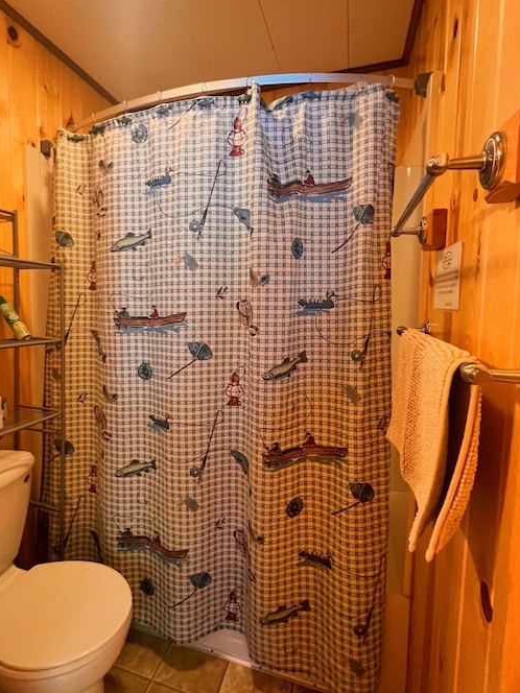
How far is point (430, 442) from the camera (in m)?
0.572
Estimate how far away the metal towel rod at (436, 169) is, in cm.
53.8
